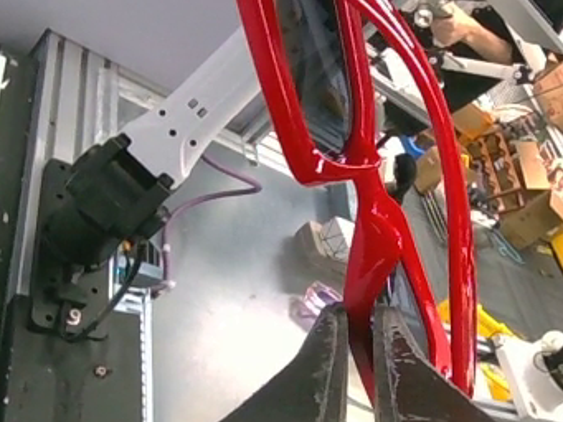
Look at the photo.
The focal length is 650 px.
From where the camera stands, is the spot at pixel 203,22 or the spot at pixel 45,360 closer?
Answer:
the spot at pixel 45,360
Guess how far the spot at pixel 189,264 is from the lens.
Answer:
around 0.746 metres
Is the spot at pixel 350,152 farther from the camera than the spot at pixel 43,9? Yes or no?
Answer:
no
